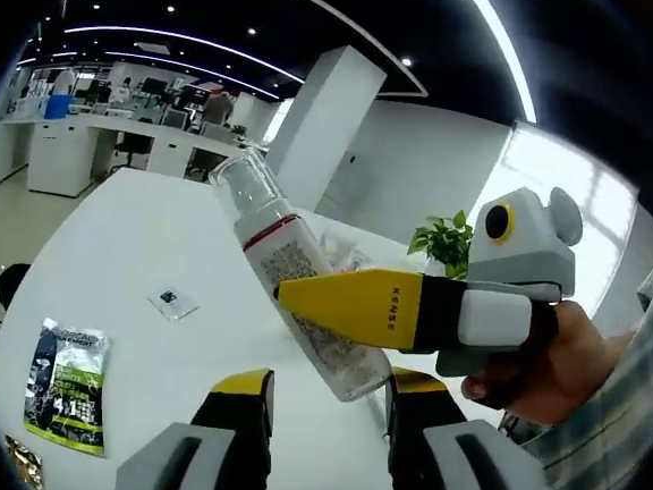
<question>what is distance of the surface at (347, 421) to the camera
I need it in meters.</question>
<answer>0.258 meters</answer>
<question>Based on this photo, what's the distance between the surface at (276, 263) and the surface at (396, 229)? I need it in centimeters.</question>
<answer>294.0 centimeters</answer>
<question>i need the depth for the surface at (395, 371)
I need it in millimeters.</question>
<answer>96 millimeters</answer>
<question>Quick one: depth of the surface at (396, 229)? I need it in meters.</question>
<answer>2.890 meters</answer>
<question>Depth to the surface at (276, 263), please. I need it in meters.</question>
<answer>0.093 meters</answer>
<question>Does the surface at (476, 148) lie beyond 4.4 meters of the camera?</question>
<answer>no</answer>
